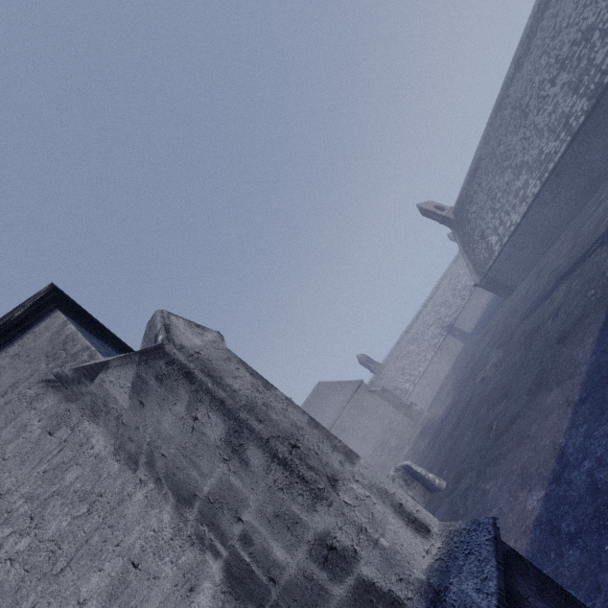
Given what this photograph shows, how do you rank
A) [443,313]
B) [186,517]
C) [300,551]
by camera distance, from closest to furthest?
[300,551] < [186,517] < [443,313]

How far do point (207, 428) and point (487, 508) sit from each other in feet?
31.6

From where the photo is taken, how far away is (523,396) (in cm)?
1088

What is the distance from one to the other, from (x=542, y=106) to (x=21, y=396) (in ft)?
97.1

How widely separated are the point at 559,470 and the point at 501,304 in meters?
30.3

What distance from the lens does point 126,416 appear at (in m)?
2.94

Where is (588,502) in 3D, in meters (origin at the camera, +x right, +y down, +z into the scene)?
(4.80, 3.36, 5.19)

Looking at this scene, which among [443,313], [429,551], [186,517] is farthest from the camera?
[443,313]

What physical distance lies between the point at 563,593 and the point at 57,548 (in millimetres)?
3771

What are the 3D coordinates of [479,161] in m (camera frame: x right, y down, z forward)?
(16.39, -13.32, 28.67)

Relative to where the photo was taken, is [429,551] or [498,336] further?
[498,336]

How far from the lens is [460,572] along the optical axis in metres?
1.65

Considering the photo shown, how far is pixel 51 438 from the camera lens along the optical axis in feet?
10.5

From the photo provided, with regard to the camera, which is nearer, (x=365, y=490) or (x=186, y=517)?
(x=365, y=490)

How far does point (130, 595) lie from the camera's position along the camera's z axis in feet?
8.05

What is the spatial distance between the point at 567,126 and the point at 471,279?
38159 millimetres

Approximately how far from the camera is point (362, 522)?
1.82m

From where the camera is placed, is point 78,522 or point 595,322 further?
point 595,322

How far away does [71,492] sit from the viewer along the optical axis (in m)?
2.90

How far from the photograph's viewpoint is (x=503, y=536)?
22.8ft

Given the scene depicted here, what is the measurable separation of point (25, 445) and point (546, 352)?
14306 mm

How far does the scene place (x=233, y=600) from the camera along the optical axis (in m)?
2.38

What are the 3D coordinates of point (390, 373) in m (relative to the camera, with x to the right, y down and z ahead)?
(13.89, 11.12, 49.06)
